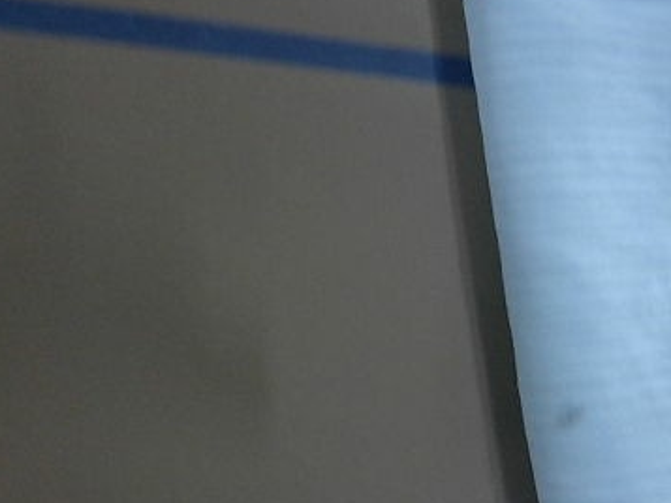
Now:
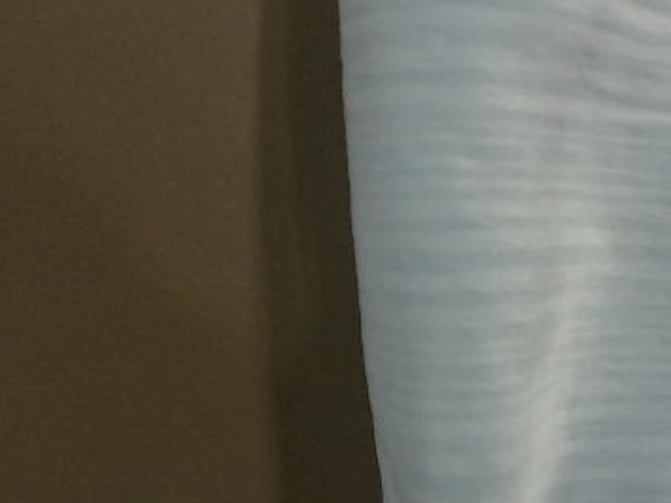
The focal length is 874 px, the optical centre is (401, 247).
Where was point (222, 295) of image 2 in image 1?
out of view
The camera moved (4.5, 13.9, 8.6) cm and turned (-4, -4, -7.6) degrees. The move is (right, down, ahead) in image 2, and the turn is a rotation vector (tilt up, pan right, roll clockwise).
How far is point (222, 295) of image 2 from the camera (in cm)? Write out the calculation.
Same point in image 1: out of view, so can't triangulate
Estimated depth ~ 15.0 cm
